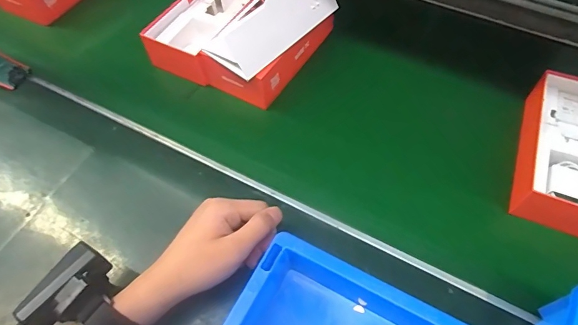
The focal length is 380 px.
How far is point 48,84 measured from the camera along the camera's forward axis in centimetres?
53.5

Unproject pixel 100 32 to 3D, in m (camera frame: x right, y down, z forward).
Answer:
(-0.315, -0.222, 0.678)

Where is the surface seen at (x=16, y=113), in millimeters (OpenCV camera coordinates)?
(-330, -60, 498)

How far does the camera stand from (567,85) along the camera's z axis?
433 millimetres

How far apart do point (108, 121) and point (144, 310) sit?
26.0 cm

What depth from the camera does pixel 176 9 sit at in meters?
0.533

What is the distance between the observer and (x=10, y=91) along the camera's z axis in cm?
52.5

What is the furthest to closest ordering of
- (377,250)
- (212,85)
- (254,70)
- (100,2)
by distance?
(100,2), (212,85), (254,70), (377,250)

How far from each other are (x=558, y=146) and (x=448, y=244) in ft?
0.530

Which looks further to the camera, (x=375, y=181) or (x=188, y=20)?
(x=188, y=20)

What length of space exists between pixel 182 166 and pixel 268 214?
0.147 m

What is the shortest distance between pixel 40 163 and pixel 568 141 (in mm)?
591

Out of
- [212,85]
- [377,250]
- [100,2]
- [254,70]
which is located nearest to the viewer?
[377,250]

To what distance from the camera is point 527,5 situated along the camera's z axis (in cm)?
58.1

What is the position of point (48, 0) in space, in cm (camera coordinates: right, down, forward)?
(-34.8, -23.6, 59.0)

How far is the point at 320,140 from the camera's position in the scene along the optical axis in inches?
18.70

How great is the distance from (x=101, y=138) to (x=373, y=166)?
0.327 m

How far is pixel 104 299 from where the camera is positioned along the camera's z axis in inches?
12.70

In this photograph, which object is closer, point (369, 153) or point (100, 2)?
point (369, 153)

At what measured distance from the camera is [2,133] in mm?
483

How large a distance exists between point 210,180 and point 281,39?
18.7 cm

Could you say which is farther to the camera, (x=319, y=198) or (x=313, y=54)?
(x=313, y=54)

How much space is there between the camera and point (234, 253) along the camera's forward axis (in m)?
0.332
